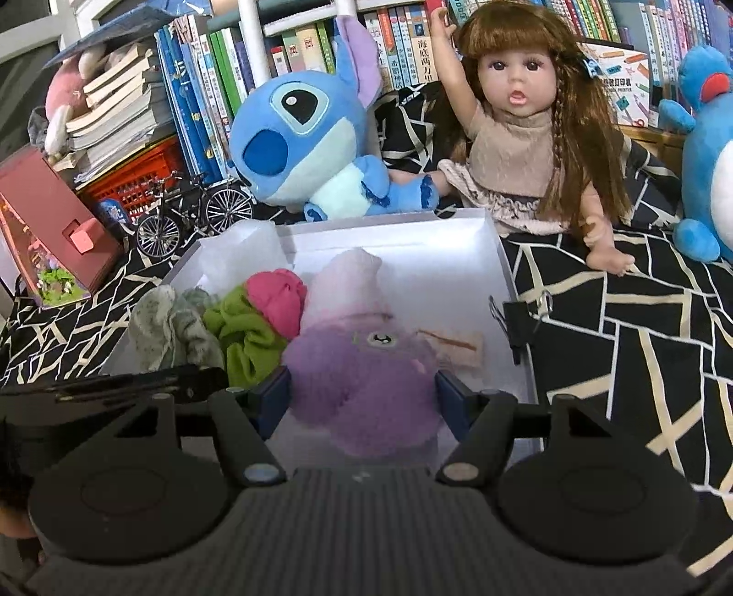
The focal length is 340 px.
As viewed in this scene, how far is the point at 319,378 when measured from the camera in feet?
0.421

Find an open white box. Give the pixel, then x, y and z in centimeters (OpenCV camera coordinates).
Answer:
(451, 275), at (7.0, -1.3, 26.1)

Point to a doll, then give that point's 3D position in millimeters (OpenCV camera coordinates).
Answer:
(518, 133), at (134, -136, 249)

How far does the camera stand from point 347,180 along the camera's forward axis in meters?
0.297

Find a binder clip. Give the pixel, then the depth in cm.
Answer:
(518, 321), 18.1 cm

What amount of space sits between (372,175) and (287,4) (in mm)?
242

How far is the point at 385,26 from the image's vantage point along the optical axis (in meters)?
0.298

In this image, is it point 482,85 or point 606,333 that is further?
point 482,85

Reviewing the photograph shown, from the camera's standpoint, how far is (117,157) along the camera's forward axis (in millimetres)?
353

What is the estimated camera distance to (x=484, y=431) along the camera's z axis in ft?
0.234

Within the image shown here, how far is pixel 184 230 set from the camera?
1.365 feet

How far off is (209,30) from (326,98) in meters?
0.225

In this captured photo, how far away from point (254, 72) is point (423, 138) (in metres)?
0.208

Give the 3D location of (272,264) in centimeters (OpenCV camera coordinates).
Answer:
(-7.9, -2.5, 29.8)

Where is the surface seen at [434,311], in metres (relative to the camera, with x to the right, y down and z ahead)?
(0.051, 0.013, 0.238)

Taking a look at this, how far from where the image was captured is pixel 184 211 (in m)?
0.403

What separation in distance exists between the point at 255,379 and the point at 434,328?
0.122 metres

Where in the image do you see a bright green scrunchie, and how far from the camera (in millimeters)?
(243, 330), 214 millimeters

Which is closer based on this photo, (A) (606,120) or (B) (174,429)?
(B) (174,429)

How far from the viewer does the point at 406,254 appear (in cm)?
29.0

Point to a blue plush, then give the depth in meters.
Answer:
[303, 138], 0.263 meters

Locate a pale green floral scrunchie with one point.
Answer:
(161, 326)

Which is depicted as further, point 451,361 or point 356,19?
point 356,19
